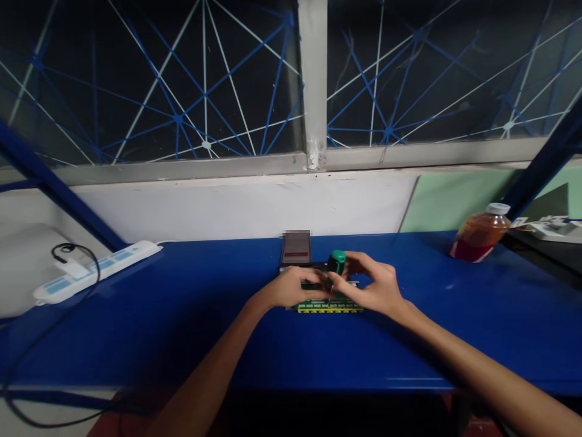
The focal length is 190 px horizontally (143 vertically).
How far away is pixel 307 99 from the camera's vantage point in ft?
1.287

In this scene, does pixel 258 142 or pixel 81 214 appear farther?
pixel 81 214

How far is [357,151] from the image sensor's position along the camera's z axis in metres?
0.511

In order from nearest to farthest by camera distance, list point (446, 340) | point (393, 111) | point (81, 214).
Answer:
point (446, 340)
point (393, 111)
point (81, 214)

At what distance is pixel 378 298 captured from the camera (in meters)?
0.243

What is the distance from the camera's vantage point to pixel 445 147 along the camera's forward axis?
1.614ft

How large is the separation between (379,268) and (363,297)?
53mm

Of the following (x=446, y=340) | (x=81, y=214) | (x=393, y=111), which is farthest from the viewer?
(x=81, y=214)

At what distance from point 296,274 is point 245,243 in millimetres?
310

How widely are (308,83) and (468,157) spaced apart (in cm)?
50.3

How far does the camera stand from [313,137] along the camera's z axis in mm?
445

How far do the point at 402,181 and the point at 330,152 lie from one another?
0.722 ft

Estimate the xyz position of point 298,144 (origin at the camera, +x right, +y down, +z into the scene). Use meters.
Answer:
(0.020, -0.254, 0.477)

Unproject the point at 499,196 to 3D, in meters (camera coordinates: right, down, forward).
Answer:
(0.545, -0.075, 0.466)

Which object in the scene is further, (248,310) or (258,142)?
(258,142)

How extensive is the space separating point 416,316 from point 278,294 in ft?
0.615

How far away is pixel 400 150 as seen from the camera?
49.9cm

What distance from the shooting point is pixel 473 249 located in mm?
398

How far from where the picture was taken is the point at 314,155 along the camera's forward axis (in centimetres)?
47.5

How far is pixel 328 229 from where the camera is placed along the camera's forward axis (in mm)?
572

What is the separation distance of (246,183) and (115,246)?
21.41 inches

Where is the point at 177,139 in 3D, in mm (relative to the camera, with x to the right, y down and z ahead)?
(-288, -266, 477)
